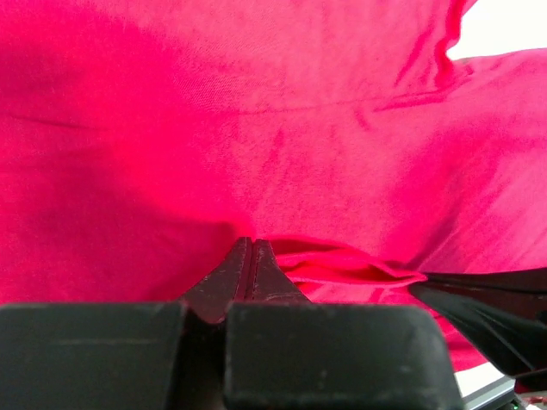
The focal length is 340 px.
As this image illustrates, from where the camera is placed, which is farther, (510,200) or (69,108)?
(510,200)

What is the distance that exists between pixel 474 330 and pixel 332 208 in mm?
132

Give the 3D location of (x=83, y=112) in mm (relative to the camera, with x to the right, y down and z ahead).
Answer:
(-68, -33, 120)

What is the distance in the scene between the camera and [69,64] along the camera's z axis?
11.2 cm

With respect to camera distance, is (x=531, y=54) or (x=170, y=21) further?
(x=531, y=54)

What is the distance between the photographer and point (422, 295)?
0.236 metres

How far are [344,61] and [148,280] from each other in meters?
0.139

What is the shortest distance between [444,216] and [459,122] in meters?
0.070

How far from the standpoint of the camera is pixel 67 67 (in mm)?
112

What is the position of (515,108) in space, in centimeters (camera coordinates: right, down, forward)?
(16.6, -6.6, 23.4)

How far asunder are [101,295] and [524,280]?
0.228 metres

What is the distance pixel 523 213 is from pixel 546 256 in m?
0.107

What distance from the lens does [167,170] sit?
0.142 meters

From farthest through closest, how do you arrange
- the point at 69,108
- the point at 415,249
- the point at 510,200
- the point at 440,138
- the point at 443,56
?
the point at 510,200
the point at 415,249
the point at 440,138
the point at 443,56
the point at 69,108

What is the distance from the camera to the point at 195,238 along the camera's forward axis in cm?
16.2

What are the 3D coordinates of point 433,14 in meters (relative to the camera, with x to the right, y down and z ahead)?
(0.081, -0.096, 0.171)

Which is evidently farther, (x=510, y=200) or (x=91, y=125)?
(x=510, y=200)

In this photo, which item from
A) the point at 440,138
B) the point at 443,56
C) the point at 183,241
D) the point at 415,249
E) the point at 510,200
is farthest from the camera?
the point at 510,200

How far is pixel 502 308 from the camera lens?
0.626 ft

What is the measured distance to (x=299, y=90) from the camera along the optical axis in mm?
155

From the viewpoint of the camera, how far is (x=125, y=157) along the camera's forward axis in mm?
132

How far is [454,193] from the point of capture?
0.242 m

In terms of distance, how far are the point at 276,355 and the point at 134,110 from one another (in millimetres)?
120
